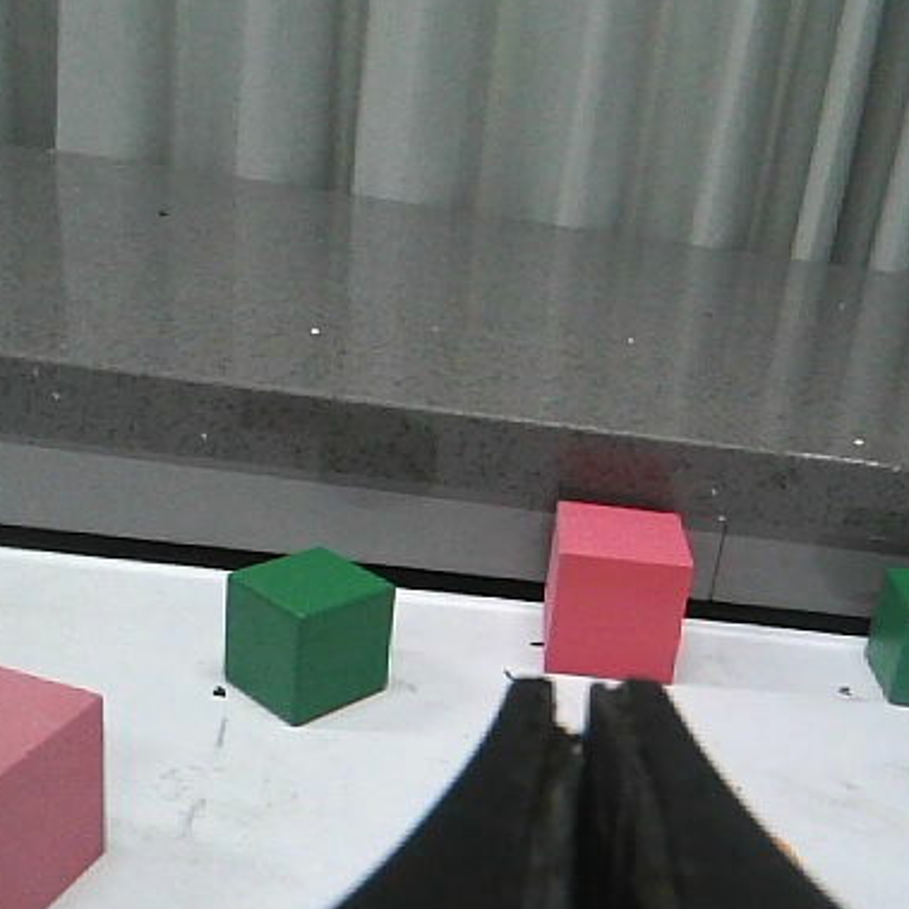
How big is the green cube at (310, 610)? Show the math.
True span ~ 7.0 cm
Edge pixels: (310, 550), (310, 718)
Span in the image = 718 - 550 = 168 px
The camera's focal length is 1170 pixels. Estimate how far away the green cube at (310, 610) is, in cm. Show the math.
Distance from the camera = focal length * true span / span in the image = 1170 * 7.0 / 168 = 48.8 cm
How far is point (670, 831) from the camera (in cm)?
8.8
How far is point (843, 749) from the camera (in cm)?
50.7
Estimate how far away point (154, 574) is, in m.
0.567
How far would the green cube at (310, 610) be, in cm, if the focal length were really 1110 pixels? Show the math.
Distance from the camera = focal length * true span / span in the image = 1110 * 7.0 / 168 = 46.2 cm
